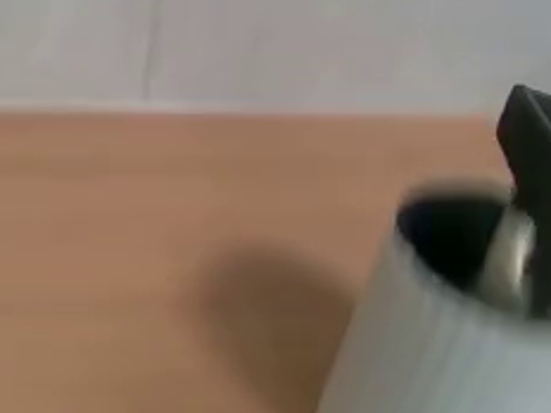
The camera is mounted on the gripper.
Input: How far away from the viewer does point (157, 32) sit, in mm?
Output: 920 millimeters.
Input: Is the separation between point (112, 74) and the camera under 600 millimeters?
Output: nope
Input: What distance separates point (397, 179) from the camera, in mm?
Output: The camera is 934 millimeters from point (397, 179).
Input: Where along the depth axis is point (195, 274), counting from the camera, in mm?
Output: Estimated at 711 millimeters.
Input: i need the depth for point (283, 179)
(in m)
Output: Roughly 0.876 meters from the viewpoint.
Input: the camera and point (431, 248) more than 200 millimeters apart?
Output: yep
